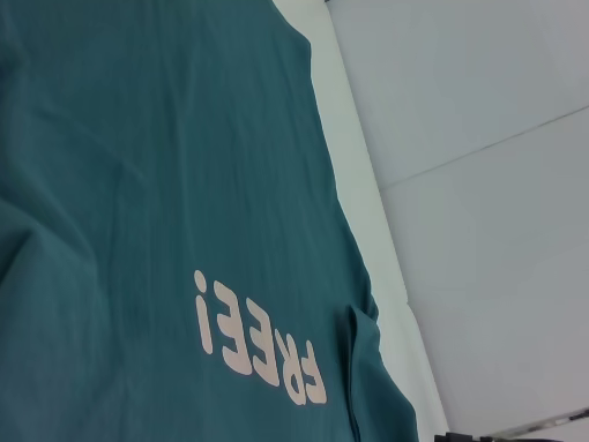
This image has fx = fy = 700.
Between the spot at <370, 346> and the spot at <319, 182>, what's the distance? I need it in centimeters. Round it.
approximately 18cm
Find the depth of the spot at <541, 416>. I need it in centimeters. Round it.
approximately 83cm
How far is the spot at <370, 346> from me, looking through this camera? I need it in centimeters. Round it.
approximately 61cm
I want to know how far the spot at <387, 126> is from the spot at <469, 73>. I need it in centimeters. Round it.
approximately 14cm
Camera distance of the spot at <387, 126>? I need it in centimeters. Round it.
approximately 108cm
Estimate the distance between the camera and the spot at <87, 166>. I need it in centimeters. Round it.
approximately 32cm
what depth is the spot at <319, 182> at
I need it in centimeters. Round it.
approximately 72cm
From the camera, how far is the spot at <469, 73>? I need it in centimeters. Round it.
approximately 105cm
